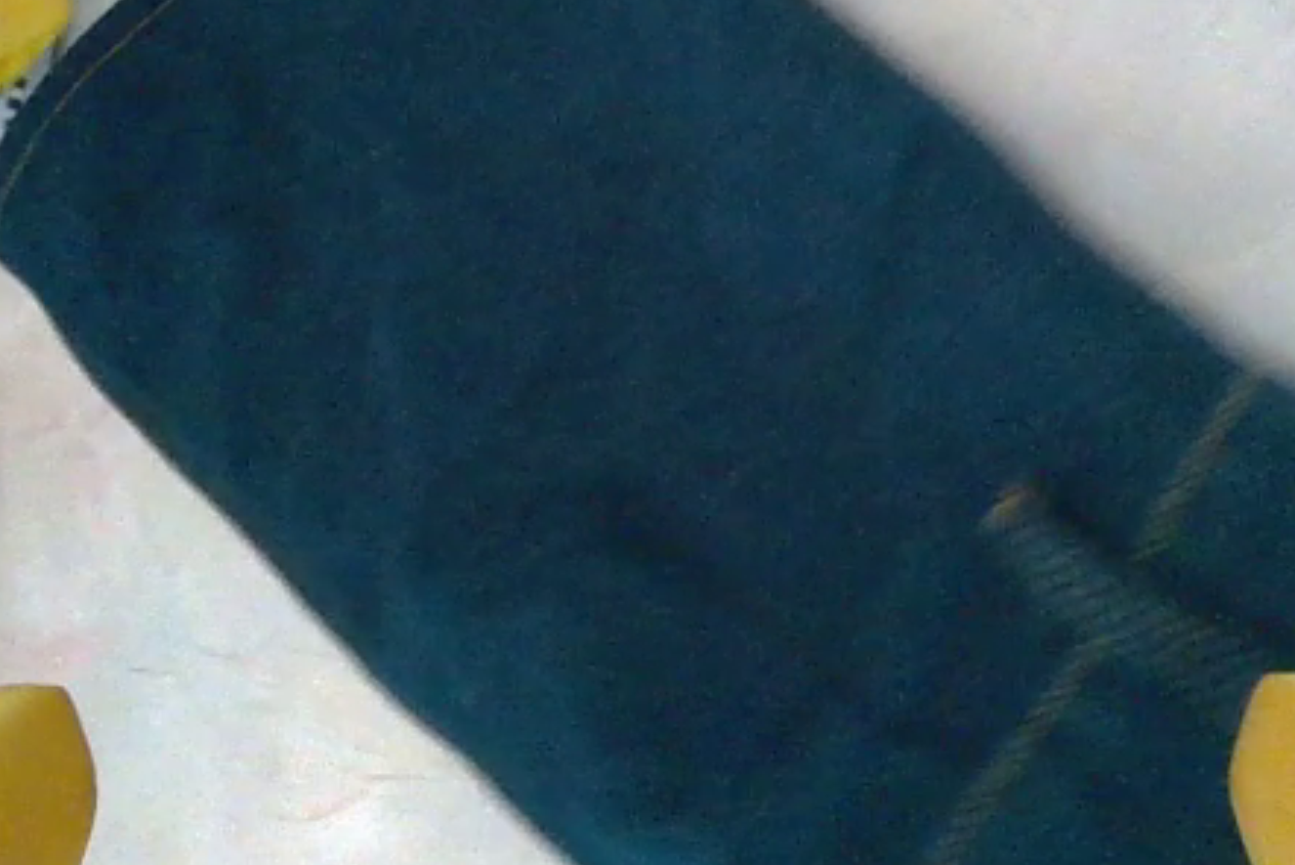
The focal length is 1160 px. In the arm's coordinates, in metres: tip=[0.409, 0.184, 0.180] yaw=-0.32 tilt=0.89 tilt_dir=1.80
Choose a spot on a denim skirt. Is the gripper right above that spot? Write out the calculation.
Denim skirt: at (684, 394)
Going straight down, the gripper lands at: (1086, 672)
Error right in the image ~ -0.091 m
Error up in the image ~ 0.064 m
Image right, in the arm's axes = (cos(yaw), sin(yaw)) = (cos(-0.32), sin(-0.32)) = (0.949, -0.315)
Image up, in the arm's axes = (-sin(yaw), cos(yaw)) = (0.315, 0.949)
Move = error right * image right + error up * image up = -0.091 * (0.949, -0.315) + 0.064 * (0.315, 0.949) = (-0.066, 0.089) m
Goal = tip + move = (0.409, 0.184) + (-0.066, 0.089) = (0.343, 0.273) m
Length of the move = sqrt((-0.066)**2 + 0.089**2) = 0.111 m
Lined up (within 0.02 m)? 0.111 >= 0.02, so no
